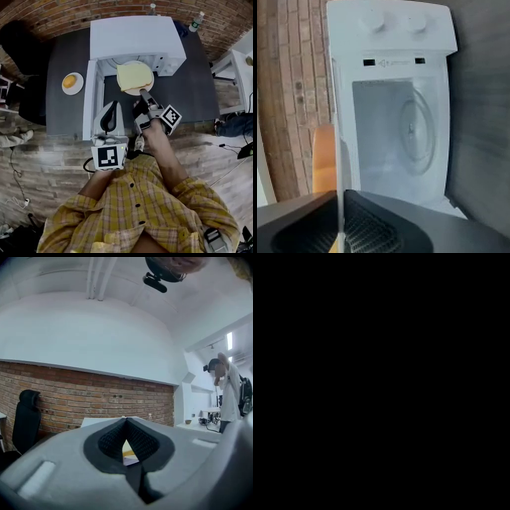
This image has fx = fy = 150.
Comparing the surface at (298, 42) with the microwave near (399, 129), the object at greater depth is the surface at (298, 42).
As the crow flies, the microwave near (399, 129) to the surface at (375, 4) is 385 mm.
Of the surface at (301, 59) and the surface at (375, 4), the one nearer the lens is the surface at (375, 4).
The surface at (306, 131) and the surface at (446, 95) are 652 mm apart.
The surface at (276, 117) and the surface at (301, 59) sit about 331 mm from each other.
The camera's distance to the surface at (316, 4) comes out to 587 mm.
